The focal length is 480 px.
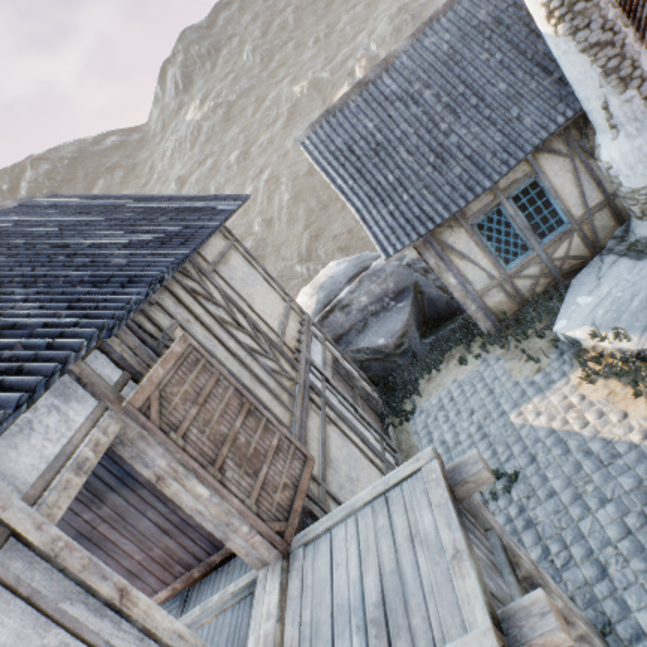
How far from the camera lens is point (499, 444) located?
838 centimetres

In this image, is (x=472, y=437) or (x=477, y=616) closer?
(x=477, y=616)

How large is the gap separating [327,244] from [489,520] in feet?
117

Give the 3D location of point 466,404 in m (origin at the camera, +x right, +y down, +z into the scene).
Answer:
(2.88, 1.58, 9.77)

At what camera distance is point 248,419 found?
17.5 feet

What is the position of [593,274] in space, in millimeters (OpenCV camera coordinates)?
(5359, -1012, 9454)

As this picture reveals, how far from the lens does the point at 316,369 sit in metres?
9.16

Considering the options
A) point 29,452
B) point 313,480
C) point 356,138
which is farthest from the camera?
point 356,138

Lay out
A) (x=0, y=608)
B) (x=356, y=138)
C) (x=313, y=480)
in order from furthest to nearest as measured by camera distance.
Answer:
(x=356, y=138) → (x=313, y=480) → (x=0, y=608)

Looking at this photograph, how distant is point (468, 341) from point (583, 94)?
5536mm

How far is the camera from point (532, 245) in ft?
32.7

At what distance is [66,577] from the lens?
312 cm

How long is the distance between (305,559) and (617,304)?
6833 millimetres

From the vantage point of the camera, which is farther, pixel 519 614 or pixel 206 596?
pixel 206 596

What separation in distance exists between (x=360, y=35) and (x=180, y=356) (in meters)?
75.0

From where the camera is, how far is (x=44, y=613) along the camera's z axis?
2883 millimetres

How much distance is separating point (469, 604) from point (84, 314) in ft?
11.8

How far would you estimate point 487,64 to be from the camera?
9.41 m

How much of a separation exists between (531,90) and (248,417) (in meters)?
8.20

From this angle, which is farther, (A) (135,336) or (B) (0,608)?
(A) (135,336)

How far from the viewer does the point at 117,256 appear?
5829mm

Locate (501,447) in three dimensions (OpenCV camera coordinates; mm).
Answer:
(3023, 2072, 8315)

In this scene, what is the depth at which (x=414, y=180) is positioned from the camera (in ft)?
31.7
